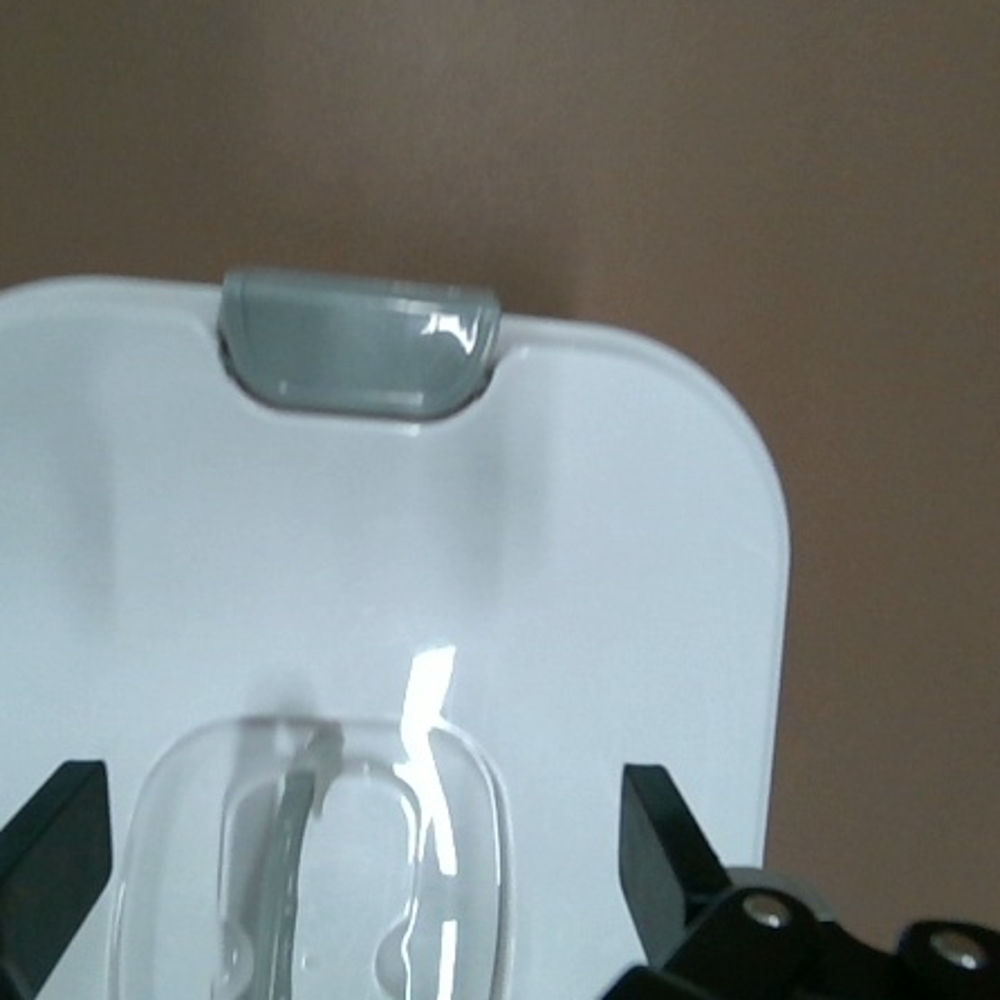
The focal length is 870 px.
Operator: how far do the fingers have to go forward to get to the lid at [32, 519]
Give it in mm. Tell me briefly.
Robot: Looking down the gripper's axis, the fingertips are behind the lid at [32, 519] by 40 millimetres.
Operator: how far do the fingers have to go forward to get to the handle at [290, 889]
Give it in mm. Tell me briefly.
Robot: Looking down the gripper's axis, the fingertips are behind the handle at [290, 889] by 47 millimetres.
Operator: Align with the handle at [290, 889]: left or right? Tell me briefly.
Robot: To center on the handle at [290, 889], the arm must translate left.
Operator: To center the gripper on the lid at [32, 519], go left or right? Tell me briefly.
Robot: To center on the lid at [32, 519], the arm must translate left.
